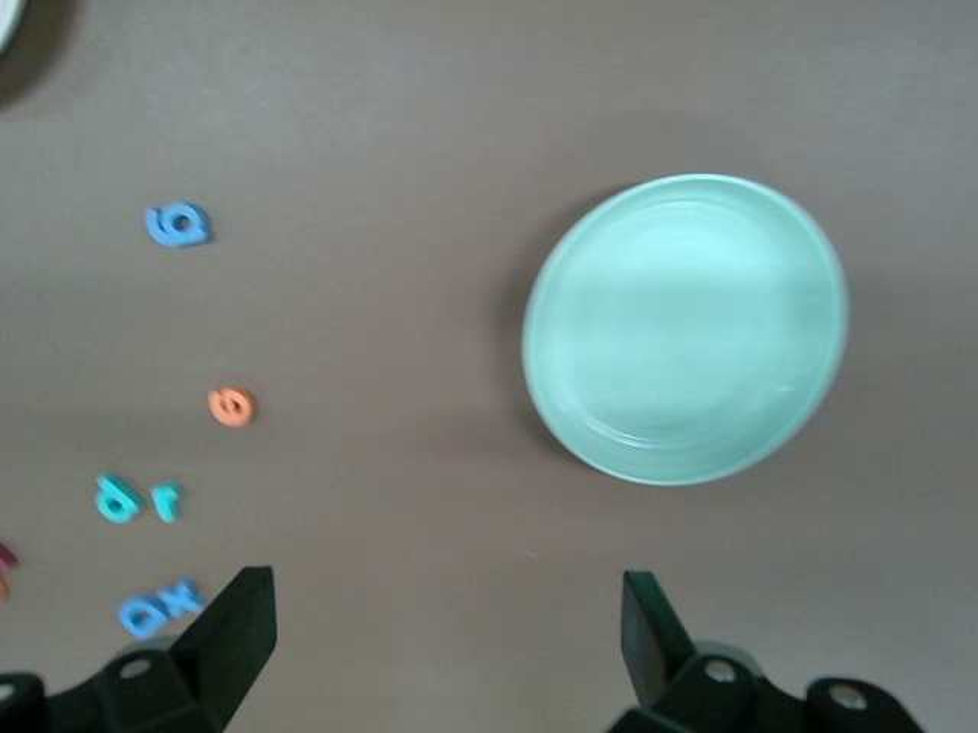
Relative to the gripper's fingertips, the green plate at (688,312) is positioned 5.5 inches right, 2.8 inches up and 8.8 inches forward.
